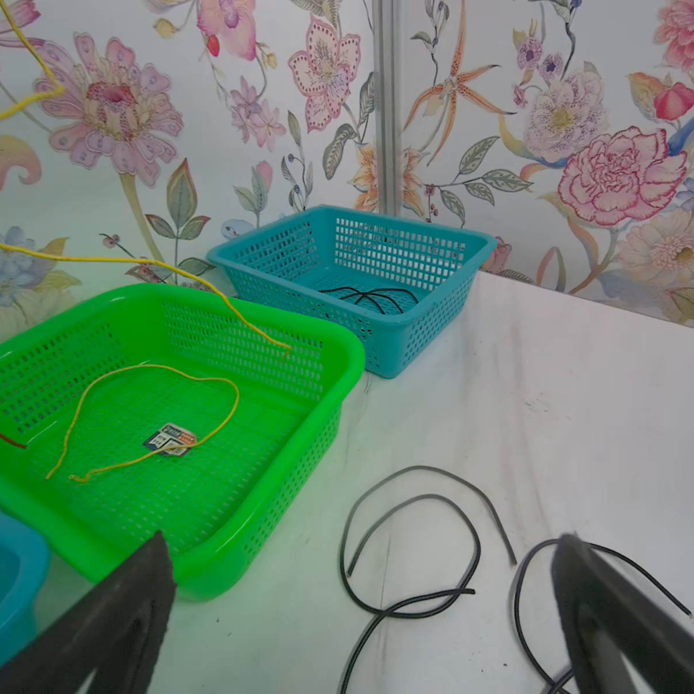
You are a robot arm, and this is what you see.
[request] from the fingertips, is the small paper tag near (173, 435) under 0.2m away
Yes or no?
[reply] no
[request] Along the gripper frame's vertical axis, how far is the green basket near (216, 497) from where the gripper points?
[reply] 0.192m down
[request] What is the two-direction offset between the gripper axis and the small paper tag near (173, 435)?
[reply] 0.202m left / 0.186m down
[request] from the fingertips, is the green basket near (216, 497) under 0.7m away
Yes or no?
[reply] yes
